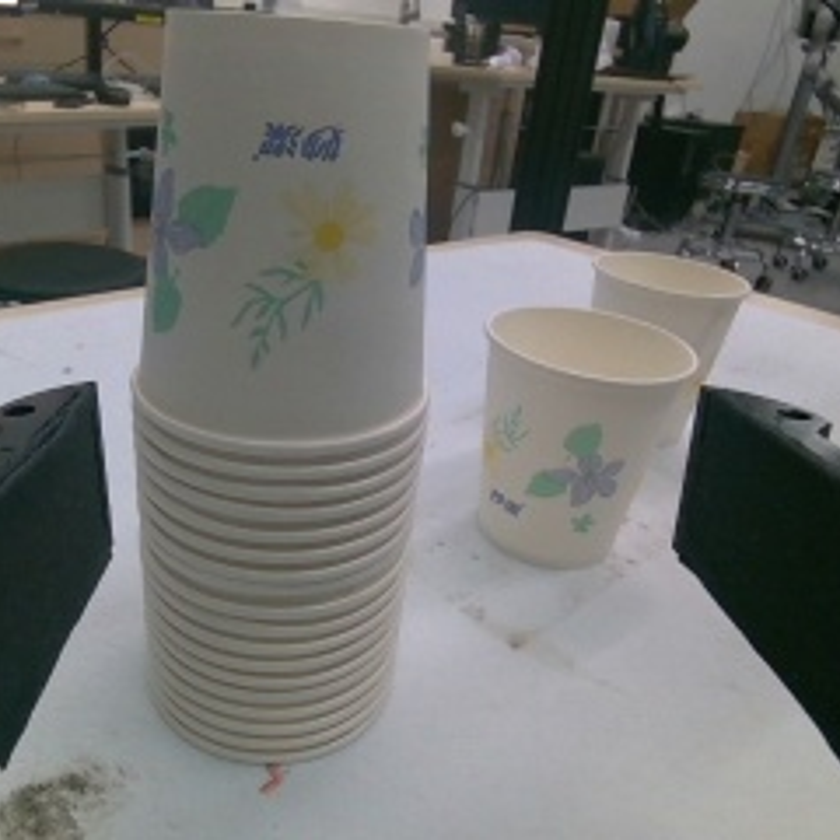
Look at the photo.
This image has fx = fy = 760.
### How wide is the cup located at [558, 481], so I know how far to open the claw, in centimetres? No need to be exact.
around 6 centimetres

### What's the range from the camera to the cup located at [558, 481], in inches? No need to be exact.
around 10 inches

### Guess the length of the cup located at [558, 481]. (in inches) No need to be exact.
around 4 inches

